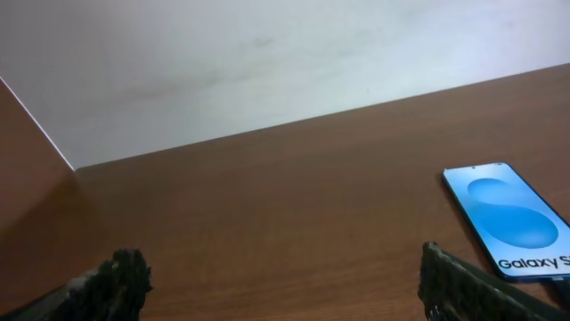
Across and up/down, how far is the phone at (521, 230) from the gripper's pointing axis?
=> 222 mm right; 104 mm down
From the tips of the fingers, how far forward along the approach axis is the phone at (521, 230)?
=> about 142 mm
